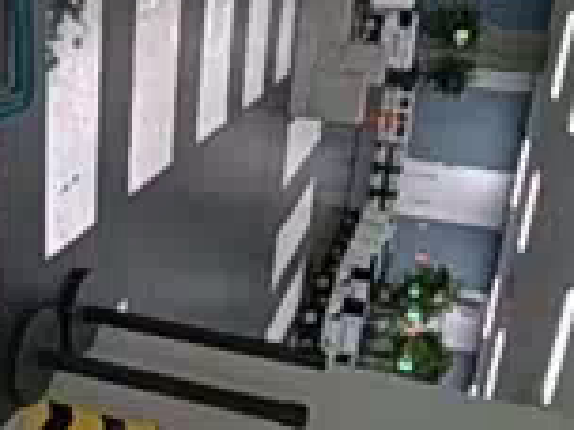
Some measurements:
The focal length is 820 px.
[request] From where the camera is, is the spot at pixel (171, 201) the more distant one compared to the spot at pixel (84, 69)? (Y/N)
[reply] Y
[request] Depth comparison between the spot at pixel (190, 81) and the spot at pixel (523, 201): which is farther?
[reply] The spot at pixel (523, 201)
[request] Which sits further from the lens, the spot at pixel (224, 360) or the spot at pixel (485, 88)?
[reply] The spot at pixel (485, 88)
[request] does the camera sit more than 7m from the spot at pixel (164, 122)
(Y/N)
[reply] N
